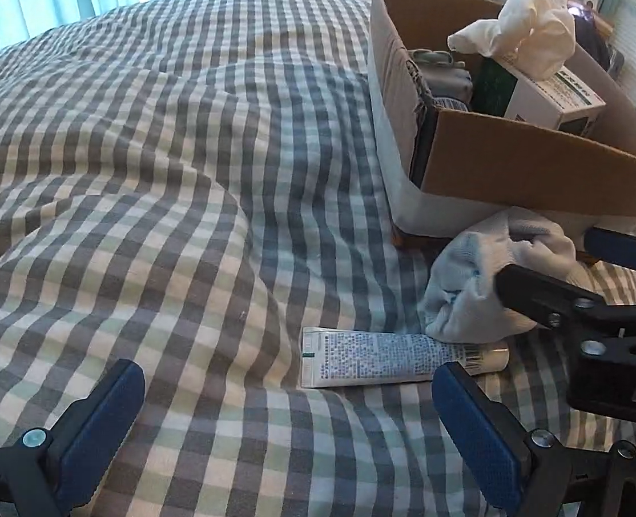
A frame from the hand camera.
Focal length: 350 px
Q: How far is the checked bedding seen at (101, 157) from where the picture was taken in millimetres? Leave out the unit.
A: 188
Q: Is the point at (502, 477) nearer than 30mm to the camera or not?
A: no
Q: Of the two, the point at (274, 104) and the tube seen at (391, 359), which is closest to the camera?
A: tube seen at (391, 359)
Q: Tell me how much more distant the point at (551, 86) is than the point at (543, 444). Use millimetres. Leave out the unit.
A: 114
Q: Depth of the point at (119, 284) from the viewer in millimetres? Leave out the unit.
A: 134
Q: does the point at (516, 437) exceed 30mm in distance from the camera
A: yes
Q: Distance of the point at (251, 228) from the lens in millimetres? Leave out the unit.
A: 217
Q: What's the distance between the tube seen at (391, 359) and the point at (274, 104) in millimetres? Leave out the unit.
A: 216
